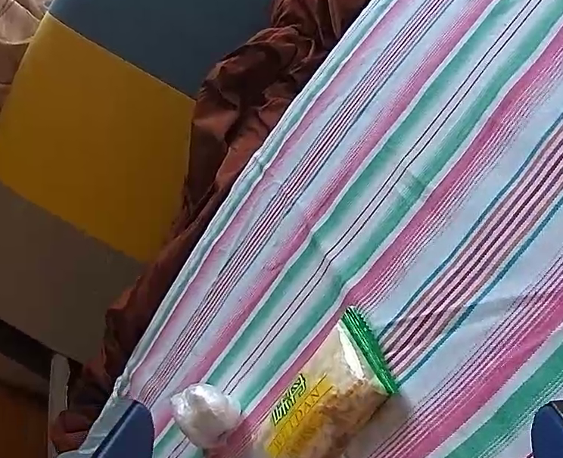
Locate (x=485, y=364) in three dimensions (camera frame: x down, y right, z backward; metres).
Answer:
(0.058, 0.087, -0.179)

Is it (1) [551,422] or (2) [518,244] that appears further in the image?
(2) [518,244]

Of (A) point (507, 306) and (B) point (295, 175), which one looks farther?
(B) point (295, 175)

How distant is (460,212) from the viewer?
0.23m

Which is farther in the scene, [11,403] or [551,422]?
[11,403]

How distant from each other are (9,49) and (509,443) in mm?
1170

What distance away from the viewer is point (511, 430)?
15.5 cm

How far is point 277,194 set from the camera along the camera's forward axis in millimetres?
386

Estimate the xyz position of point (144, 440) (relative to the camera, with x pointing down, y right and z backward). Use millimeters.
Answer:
(49, -34, -100)

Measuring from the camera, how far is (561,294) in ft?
0.53

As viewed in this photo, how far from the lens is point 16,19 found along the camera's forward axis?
89.1cm

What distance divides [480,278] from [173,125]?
2.704ft

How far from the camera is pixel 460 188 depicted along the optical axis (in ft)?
0.76

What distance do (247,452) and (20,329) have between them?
42.40 inches

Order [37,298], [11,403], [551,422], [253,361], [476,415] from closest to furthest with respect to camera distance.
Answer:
[551,422], [476,415], [253,361], [37,298], [11,403]

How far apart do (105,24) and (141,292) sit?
610mm

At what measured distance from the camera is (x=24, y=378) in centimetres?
147.9

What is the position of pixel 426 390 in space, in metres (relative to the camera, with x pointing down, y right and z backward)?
(0.075, 0.066, -0.199)

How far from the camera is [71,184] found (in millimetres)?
952

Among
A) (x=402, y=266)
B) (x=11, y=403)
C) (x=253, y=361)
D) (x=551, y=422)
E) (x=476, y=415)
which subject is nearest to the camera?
(x=551, y=422)

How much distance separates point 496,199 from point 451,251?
0.115 feet

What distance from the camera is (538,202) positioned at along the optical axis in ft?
0.62

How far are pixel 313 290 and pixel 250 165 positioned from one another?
0.638 ft
